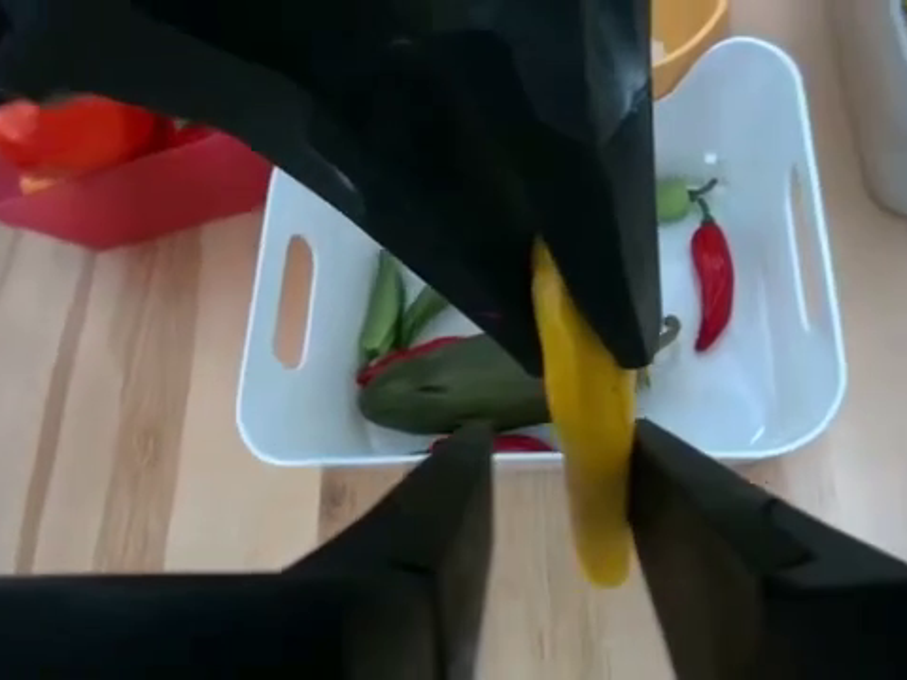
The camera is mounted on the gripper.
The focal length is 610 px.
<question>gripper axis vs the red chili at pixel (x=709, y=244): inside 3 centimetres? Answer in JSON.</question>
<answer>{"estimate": false}</answer>
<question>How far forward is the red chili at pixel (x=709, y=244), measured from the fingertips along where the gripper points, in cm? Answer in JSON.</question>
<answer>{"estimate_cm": 15.8}</answer>
